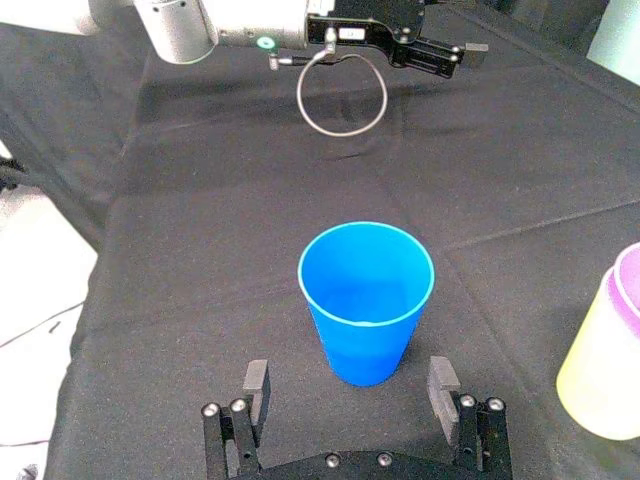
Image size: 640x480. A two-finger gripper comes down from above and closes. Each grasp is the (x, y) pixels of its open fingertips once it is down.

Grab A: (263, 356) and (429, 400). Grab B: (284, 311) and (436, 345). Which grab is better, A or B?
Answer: B

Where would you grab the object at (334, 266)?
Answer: [[283, 300], [446, 309]]

